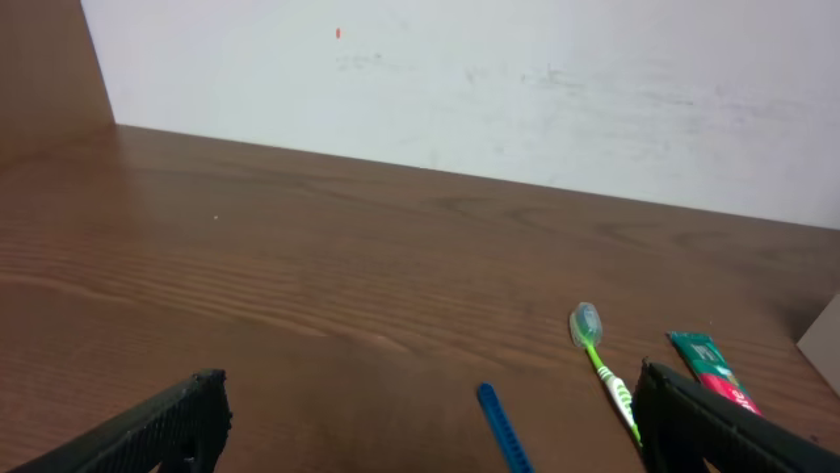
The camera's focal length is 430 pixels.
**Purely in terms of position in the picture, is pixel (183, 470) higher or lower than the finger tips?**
Pixel (183, 470) is lower in the picture.

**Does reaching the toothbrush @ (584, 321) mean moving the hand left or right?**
My answer: right.

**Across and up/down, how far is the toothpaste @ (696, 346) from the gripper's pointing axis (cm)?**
Aligning the claw with the toothpaste @ (696, 346) in the tool frame takes 22.1 centimetres to the right and 15.7 centimetres down.

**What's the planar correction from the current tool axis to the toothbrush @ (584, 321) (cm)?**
It's 13.0 centimetres to the right and 13.9 centimetres down in the gripper's frame.

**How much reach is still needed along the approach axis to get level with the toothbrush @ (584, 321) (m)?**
Approximately 0.207 metres.

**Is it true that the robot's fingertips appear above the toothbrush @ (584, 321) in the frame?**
No.

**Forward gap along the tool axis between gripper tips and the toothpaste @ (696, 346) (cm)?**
19.8 centimetres more.

